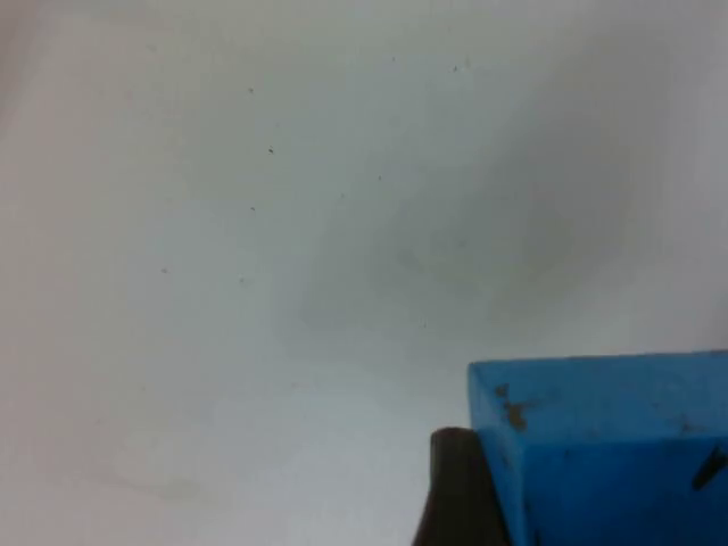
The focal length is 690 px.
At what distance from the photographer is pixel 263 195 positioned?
0.207 m

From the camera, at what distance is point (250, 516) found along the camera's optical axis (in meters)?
0.212

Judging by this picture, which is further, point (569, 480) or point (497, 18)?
point (497, 18)

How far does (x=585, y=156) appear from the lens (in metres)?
0.203

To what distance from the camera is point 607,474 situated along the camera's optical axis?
85mm

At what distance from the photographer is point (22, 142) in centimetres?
20.9

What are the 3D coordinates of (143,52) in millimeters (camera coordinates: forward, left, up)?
(206, 64, 71)

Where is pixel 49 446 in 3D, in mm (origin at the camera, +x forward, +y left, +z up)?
(214, 96, -47)

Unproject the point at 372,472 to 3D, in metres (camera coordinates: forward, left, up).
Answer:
(0.210, -0.003, -0.054)

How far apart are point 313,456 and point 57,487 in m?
0.079

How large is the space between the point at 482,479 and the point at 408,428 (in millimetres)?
114

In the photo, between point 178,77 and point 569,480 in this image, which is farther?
point 178,77

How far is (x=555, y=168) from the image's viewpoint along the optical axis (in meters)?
0.203

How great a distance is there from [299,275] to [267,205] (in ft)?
0.076

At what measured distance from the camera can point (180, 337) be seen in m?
0.210

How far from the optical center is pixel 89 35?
0.207 metres

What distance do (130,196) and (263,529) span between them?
0.108 metres

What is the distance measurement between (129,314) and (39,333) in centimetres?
2.8

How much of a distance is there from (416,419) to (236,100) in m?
0.109

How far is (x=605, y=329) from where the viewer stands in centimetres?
20.5

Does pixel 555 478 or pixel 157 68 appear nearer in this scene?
pixel 555 478
